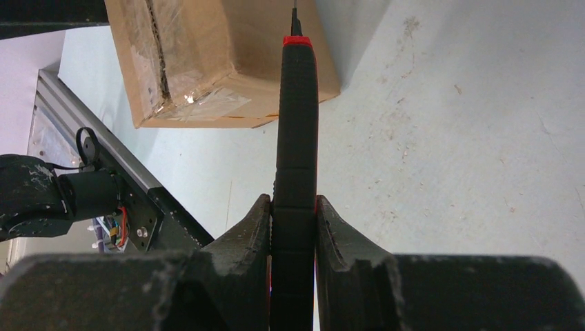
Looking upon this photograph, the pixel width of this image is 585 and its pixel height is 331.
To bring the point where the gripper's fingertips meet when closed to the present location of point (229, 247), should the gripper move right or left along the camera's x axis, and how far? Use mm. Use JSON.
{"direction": "left", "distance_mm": 18}

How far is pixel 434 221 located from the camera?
8.31 inches

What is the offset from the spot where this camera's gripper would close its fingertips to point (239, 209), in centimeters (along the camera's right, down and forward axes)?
(-5.6, 2.8, 15.8)

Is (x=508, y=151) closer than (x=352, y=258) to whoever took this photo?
No

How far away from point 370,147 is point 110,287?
0.215 metres

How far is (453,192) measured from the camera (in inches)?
8.00

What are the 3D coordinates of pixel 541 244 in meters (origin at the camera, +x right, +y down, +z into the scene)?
(0.151, 0.048, 0.180)

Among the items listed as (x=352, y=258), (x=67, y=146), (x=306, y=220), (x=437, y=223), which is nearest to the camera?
(x=352, y=258)

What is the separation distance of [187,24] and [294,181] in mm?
102

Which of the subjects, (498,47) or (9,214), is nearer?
(498,47)

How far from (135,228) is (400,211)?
0.341m

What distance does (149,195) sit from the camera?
38.4 cm

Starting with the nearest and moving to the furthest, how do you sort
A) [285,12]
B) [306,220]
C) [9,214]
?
1. [306,220]
2. [285,12]
3. [9,214]

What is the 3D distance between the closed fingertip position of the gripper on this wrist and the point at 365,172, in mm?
103

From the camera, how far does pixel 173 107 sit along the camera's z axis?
0.528ft

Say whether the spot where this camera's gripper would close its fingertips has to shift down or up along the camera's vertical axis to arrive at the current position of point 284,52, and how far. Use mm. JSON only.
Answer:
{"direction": "up", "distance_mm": 66}

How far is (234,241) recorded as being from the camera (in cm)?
8.8

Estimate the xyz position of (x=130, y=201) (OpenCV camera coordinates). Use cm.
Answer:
(-21.8, 4.8, 39.2)

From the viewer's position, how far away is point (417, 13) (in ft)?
0.675

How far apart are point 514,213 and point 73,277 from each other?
0.225 meters

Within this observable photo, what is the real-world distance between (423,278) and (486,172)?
194mm

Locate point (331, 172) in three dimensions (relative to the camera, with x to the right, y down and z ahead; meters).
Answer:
(0.031, 0.005, 0.250)

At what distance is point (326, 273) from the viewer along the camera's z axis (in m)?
0.086

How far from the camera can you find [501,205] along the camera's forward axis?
189 mm

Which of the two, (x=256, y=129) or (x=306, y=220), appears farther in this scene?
(x=256, y=129)

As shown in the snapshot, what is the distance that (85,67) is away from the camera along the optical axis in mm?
448
